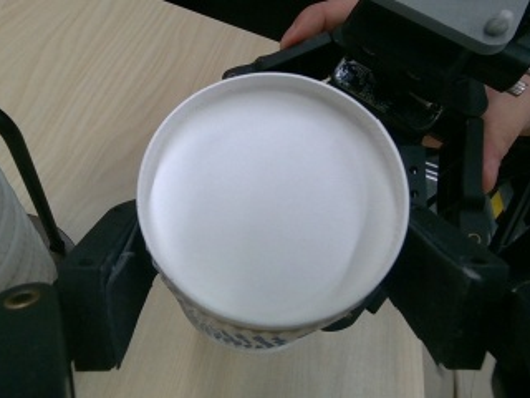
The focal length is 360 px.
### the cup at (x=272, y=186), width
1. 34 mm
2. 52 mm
2

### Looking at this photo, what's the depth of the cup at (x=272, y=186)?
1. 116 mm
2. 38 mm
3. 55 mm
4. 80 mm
4

